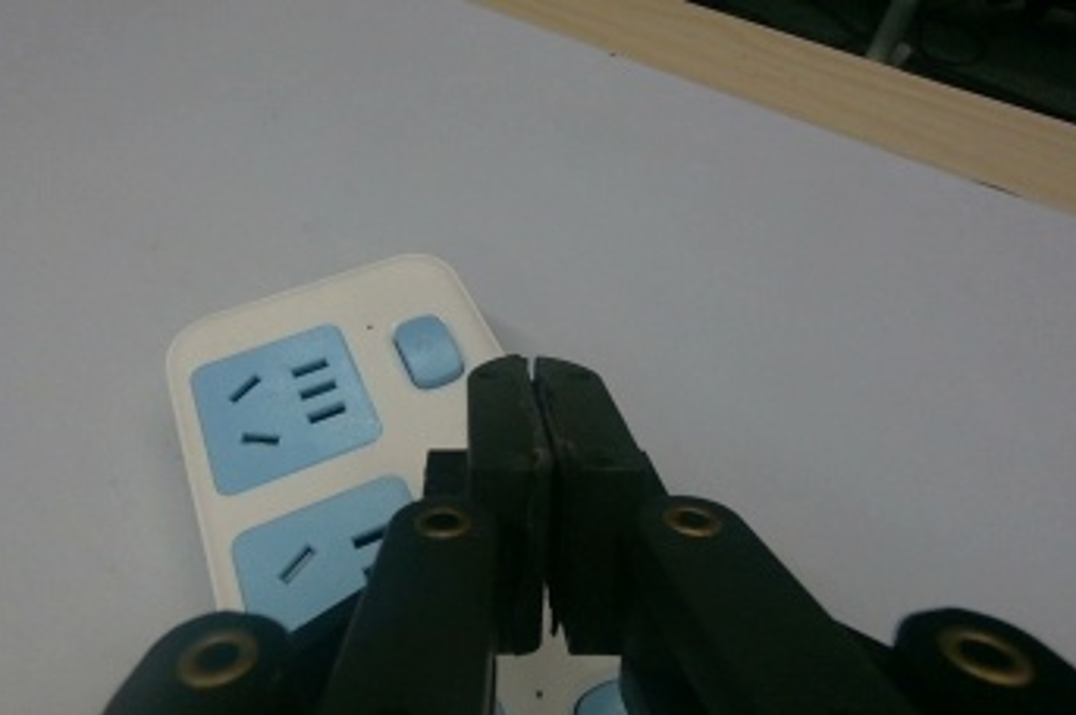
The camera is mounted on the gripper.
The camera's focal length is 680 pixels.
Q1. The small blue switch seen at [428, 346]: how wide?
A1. Probably around 1.2 centimeters.

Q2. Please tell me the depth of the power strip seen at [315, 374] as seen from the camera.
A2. Around 14.6 centimeters.

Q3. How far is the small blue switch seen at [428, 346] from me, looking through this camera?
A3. I'd say 14.8 centimeters.

